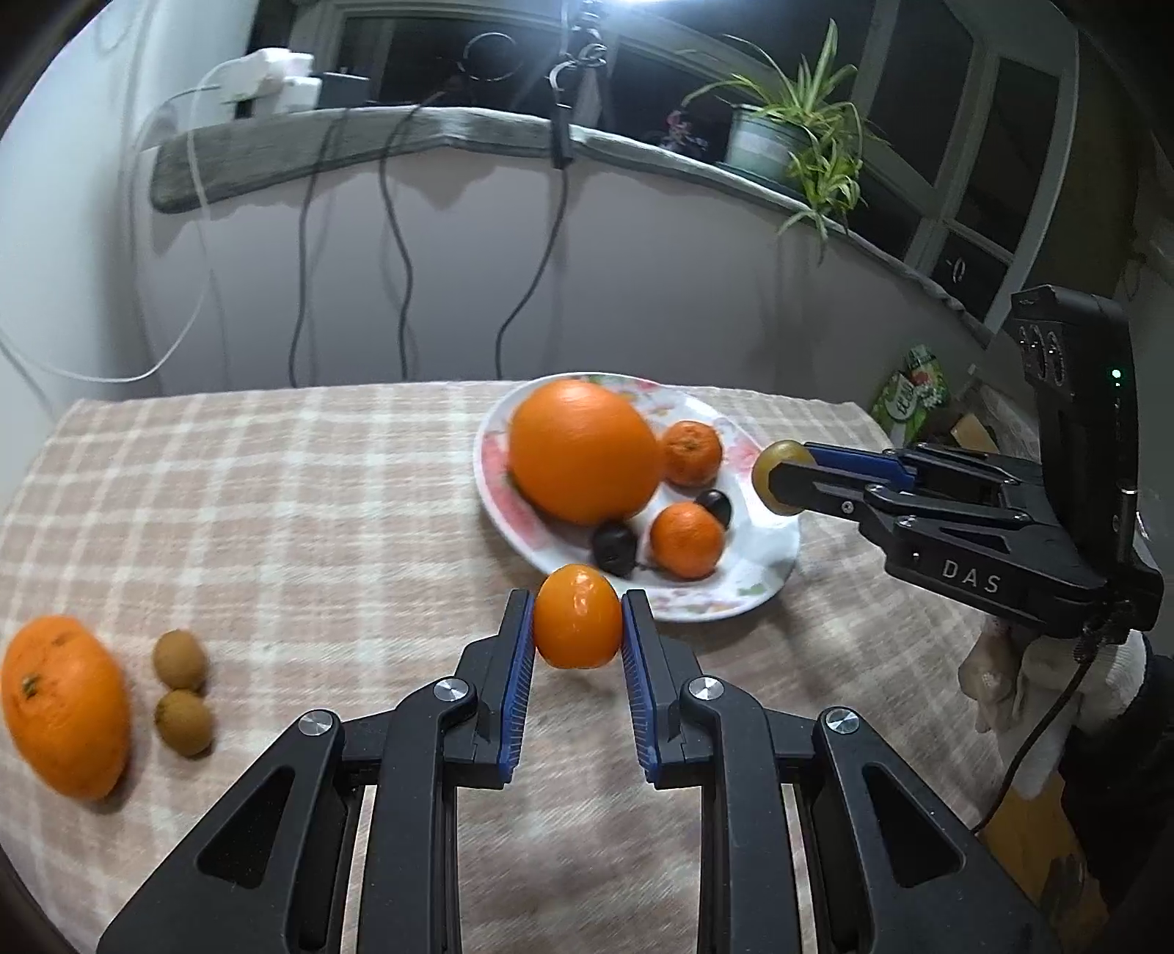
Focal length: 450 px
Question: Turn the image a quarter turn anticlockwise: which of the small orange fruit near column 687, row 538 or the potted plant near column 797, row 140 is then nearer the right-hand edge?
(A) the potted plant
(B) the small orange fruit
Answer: (B) the small orange fruit

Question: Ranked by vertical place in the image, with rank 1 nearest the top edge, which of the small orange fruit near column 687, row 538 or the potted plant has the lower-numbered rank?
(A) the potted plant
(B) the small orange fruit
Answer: (A) the potted plant

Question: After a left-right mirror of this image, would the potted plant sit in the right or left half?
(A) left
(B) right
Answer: (A) left

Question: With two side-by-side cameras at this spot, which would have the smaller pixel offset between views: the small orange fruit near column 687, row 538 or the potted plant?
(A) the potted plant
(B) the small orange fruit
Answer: (A) the potted plant

